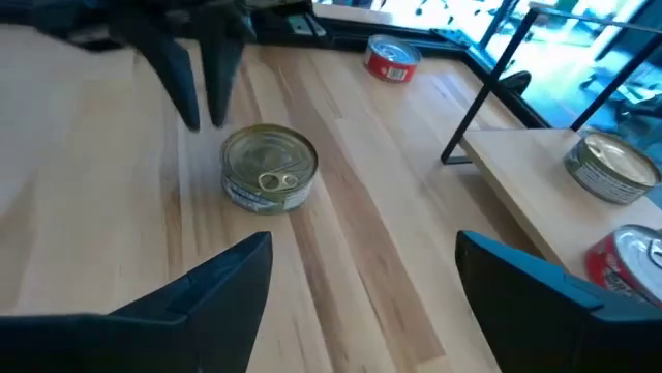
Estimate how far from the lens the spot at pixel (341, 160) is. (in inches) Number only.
14.4
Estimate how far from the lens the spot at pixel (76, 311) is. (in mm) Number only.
209
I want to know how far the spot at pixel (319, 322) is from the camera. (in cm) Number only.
24.3
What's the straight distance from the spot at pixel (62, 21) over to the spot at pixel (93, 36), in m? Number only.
0.026
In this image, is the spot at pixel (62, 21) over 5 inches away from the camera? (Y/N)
Y
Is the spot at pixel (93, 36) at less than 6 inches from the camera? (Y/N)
N
